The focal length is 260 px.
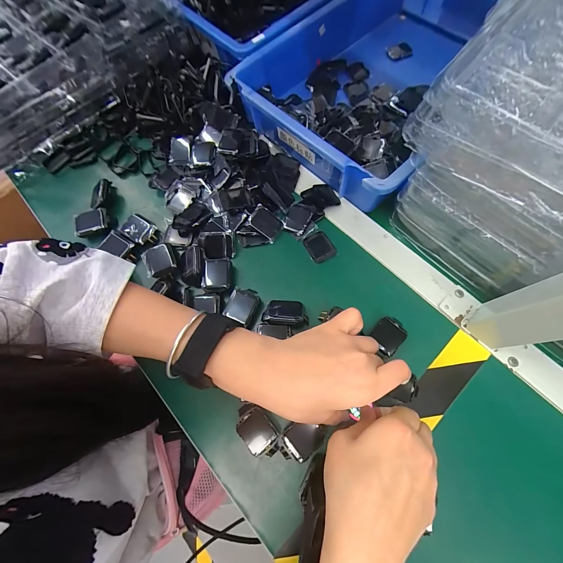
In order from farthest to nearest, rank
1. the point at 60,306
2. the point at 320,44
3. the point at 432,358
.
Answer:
the point at 320,44, the point at 432,358, the point at 60,306

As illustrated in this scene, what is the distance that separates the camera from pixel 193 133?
394 millimetres

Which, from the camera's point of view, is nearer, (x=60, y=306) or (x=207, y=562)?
(x=60, y=306)

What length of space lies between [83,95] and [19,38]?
117 mm

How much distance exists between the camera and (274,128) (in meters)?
0.373

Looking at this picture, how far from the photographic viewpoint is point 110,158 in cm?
41.4

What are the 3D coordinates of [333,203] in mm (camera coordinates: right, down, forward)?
(73, -108, 368)

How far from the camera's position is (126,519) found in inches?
8.19

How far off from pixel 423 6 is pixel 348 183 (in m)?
0.417

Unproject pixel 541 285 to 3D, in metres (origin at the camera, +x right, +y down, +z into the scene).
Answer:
(0.231, 0.004, 0.235)

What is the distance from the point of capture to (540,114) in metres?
0.192

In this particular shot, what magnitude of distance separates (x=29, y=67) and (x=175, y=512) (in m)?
0.627

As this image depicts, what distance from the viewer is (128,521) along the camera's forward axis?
0.683 feet

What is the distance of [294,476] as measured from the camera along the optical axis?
264 millimetres

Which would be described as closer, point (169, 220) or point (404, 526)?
point (404, 526)

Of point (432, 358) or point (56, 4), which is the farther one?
point (56, 4)

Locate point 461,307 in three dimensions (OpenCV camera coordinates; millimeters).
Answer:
(211, 31, 310)

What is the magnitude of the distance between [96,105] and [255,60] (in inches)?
10.58

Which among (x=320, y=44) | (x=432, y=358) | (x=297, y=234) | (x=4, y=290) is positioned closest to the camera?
(x=4, y=290)

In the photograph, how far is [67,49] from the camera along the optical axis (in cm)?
38.8

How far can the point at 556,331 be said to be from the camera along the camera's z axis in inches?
8.41

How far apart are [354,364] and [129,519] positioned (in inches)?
8.55

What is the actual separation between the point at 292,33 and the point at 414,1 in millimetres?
272
